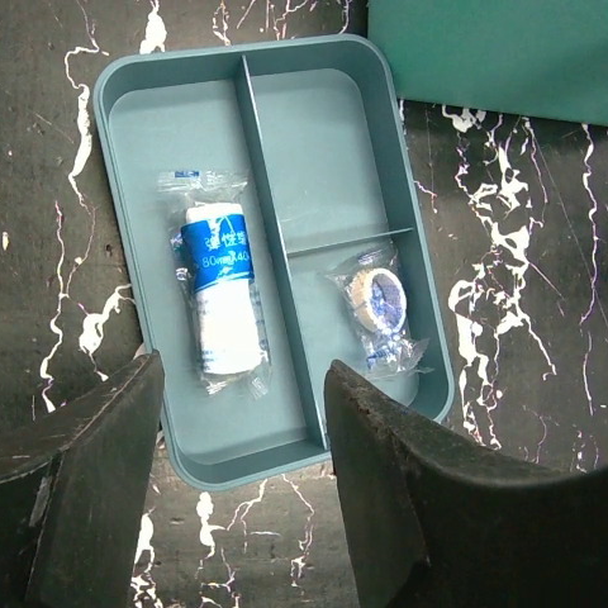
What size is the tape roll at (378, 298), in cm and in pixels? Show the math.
Actual span: about 3.4 cm
Opposite edges: (377, 269), (377, 332)
Span in the image = 332 - 269 = 63 px
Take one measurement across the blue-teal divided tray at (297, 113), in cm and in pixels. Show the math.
Actual span: about 21.3 cm
Opposite edges: (232, 46), (321, 460)
Span in the image = sqrt((321 - 232)^2 + (460 - 46)^2) = 423 px
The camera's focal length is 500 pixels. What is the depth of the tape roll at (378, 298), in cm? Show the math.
Depth = focal length * actual span / span in the image = 500 * 3.4 / 63 = 27.0 cm
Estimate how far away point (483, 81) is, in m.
0.265
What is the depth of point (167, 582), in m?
0.262
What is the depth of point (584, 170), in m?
0.322
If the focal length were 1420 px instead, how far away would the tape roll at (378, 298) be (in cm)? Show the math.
Depth = focal length * actual span / span in the image = 1420 * 3.4 / 63 = 76.6 cm
